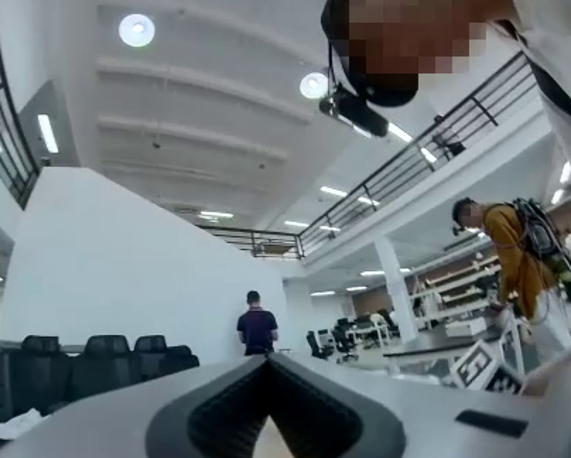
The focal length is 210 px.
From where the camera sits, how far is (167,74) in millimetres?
3950

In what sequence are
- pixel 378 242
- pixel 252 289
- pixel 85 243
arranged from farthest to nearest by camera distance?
pixel 378 242 > pixel 252 289 > pixel 85 243

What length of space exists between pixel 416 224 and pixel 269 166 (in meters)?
5.220

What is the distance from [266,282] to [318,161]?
15.844ft

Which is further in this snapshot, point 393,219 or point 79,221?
point 393,219

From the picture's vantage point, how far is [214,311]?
2811 mm

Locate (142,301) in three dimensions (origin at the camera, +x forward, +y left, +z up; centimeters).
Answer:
(231.7, 185.9, -92.5)

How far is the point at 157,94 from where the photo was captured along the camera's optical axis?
4362 millimetres

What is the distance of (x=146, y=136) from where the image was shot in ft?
17.011

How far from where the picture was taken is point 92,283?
6.701 feet

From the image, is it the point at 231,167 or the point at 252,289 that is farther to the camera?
the point at 231,167

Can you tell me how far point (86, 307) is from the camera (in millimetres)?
1875

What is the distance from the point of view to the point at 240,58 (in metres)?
4.256

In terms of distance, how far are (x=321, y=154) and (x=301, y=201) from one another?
2330mm

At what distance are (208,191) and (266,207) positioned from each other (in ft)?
8.010

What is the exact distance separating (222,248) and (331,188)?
5959 mm

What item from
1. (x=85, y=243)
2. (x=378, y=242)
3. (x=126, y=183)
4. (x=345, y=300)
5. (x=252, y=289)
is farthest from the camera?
(x=345, y=300)

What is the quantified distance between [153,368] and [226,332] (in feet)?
3.996

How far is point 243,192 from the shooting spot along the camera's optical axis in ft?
27.496

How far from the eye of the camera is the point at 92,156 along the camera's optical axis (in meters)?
4.457

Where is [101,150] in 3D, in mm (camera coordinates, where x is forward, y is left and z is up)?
(4929, 5404, 2485)

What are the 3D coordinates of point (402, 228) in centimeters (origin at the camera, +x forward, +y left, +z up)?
(393.7, -227.4, 4.1)

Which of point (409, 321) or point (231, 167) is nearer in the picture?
point (409, 321)
